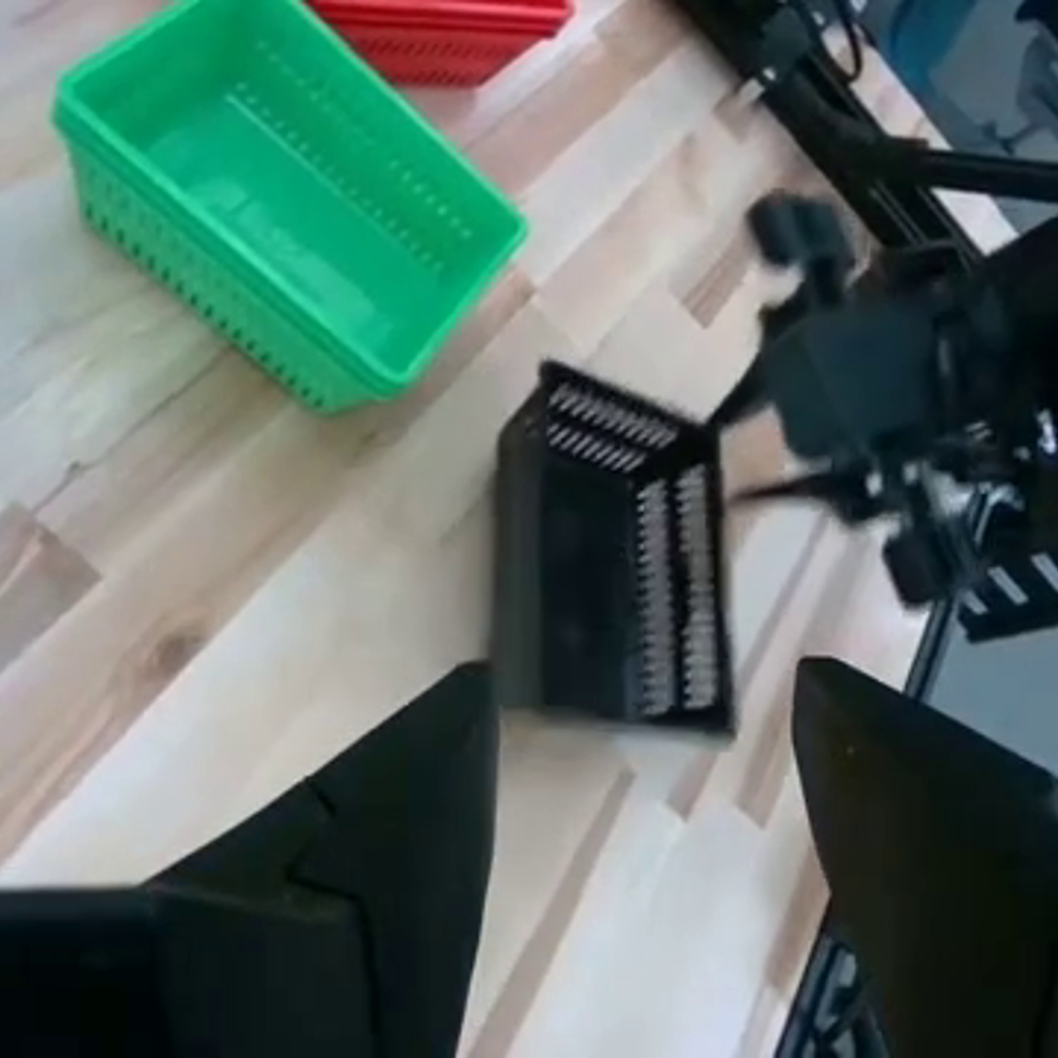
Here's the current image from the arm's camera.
The black basket at (612,650) measures 0.107 m across.
Taking its longest dimension, the black basket at (612,650) measures about 0.154 m.
Taking depth into account, the black basket at (612,650) and the green basket at (271,180) are 0.267 m apart.
